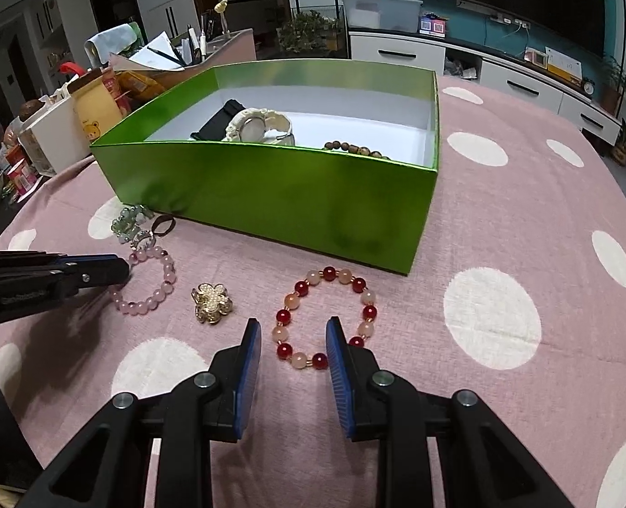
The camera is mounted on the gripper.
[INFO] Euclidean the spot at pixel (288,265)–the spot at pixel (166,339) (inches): 4
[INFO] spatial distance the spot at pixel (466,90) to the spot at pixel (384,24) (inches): 56
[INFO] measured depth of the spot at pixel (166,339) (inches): 6
